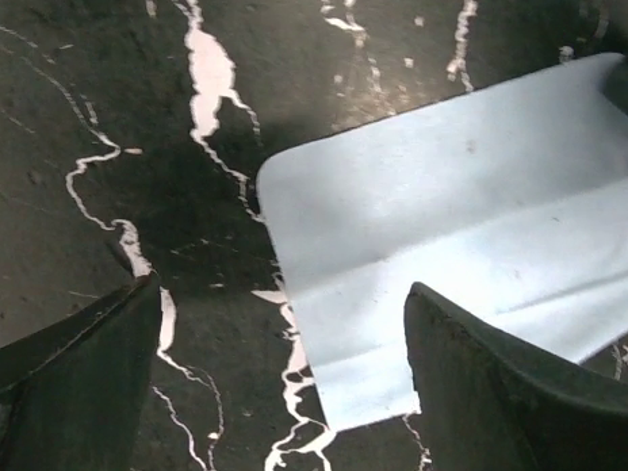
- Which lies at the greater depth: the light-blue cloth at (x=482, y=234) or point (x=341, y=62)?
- the light-blue cloth at (x=482, y=234)
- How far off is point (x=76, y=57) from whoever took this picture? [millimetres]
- 125mm
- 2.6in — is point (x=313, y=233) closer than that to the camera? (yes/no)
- no
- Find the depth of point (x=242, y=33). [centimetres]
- 13.1cm
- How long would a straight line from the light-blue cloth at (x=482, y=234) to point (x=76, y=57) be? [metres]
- 0.131m
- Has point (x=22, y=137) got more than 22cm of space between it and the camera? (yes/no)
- no
